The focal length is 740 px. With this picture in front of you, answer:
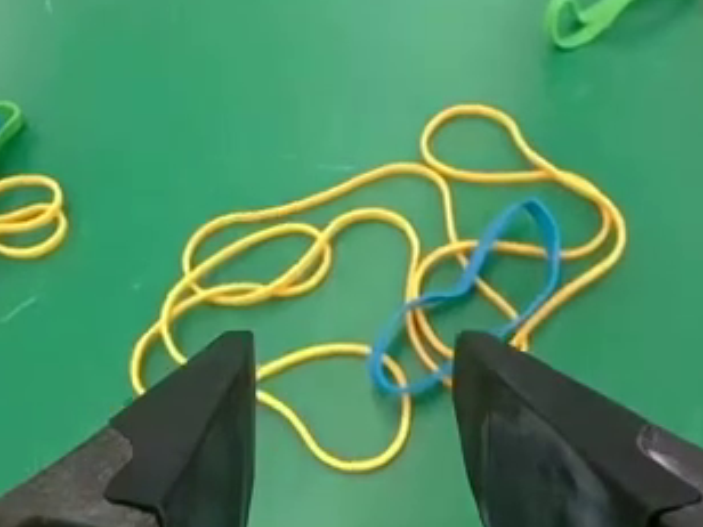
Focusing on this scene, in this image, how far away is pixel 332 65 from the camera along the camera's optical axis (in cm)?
29.4

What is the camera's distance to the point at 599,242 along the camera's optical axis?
0.233 metres

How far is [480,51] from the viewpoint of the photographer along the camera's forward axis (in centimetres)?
29.2

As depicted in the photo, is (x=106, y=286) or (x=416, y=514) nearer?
(x=416, y=514)

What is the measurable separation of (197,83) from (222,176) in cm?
5.4

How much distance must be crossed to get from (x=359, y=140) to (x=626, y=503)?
0.707ft

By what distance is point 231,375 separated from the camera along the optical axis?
88 millimetres

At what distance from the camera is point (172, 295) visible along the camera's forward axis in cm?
23.0

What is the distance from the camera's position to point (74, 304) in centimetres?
23.6

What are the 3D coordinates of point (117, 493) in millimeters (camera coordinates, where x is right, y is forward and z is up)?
(-19, 60, -19)

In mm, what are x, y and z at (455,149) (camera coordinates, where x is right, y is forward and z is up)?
(36, 262, 40)

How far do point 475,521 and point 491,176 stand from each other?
113 mm

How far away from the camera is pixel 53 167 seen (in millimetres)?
274

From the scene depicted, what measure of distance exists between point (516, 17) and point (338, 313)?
0.154 m

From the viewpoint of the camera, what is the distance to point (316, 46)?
0.301 metres

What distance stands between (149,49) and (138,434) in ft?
0.888

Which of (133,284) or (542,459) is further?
(133,284)

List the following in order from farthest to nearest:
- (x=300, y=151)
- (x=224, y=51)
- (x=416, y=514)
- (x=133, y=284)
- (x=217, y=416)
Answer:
(x=224, y=51), (x=300, y=151), (x=133, y=284), (x=416, y=514), (x=217, y=416)

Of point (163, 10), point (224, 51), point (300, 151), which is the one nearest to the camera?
point (300, 151)

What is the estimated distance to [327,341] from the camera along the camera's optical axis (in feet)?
0.727

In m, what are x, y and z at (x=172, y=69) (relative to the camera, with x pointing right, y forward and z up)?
(-0.075, 0.301, 0.081)

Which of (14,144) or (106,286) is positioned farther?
(14,144)

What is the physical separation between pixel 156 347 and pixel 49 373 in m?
0.034
